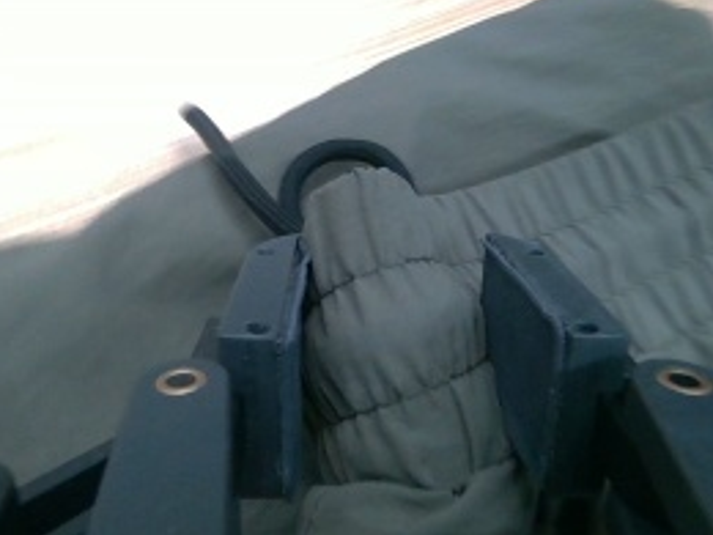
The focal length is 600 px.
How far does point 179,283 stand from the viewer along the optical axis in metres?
0.151

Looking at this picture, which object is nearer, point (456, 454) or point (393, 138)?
point (456, 454)

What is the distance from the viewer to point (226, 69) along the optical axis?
203mm

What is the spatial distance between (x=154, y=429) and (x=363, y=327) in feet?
0.152

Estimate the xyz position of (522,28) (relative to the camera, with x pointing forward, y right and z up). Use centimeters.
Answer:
(21.3, 5.9, 8.6)

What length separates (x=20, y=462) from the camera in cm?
11.3

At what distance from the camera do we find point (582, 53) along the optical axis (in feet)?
0.684

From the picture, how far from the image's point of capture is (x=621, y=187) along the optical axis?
16.7 cm

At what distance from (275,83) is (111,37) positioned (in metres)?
0.060

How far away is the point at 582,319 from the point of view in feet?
0.252

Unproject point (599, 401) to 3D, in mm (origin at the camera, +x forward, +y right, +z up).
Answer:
(76, 30, -17)

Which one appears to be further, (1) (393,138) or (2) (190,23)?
(2) (190,23)

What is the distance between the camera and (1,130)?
0.174 metres

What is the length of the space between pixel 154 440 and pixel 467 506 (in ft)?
0.175

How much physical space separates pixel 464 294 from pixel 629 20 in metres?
0.167

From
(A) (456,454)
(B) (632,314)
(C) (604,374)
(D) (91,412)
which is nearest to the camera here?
(C) (604,374)

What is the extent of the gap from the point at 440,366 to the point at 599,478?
31 mm

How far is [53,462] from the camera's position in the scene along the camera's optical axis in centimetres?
11.5

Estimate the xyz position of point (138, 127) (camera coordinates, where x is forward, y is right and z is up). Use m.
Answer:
(0.184, -0.069, 0.044)

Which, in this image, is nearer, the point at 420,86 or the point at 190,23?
the point at 420,86

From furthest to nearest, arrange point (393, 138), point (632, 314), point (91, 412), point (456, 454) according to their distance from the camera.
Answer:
point (393, 138) > point (632, 314) > point (91, 412) > point (456, 454)

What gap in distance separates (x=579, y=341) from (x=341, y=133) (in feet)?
0.397

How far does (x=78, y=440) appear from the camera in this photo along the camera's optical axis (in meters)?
0.119
